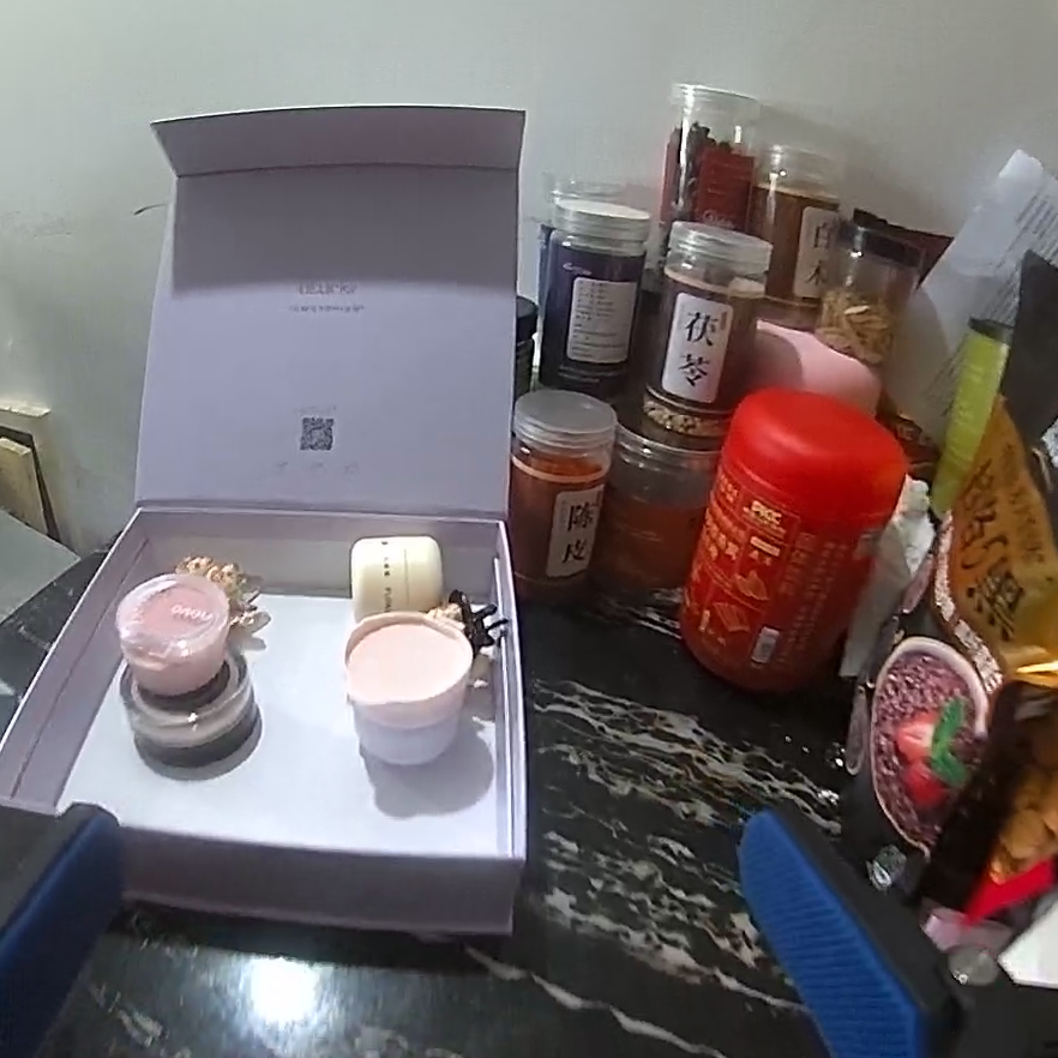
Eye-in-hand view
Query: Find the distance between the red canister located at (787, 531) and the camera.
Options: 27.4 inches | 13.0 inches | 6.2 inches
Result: 13.0 inches
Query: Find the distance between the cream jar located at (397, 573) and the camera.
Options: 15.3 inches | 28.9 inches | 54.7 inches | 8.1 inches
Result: 15.3 inches
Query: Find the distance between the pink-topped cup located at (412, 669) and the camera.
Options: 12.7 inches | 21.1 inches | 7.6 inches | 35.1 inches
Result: 12.7 inches
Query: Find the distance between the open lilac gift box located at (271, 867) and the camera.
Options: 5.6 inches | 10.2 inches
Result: 10.2 inches
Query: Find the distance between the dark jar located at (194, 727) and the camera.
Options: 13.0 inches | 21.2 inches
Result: 13.0 inches
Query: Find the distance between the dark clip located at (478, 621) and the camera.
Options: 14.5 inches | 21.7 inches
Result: 14.5 inches
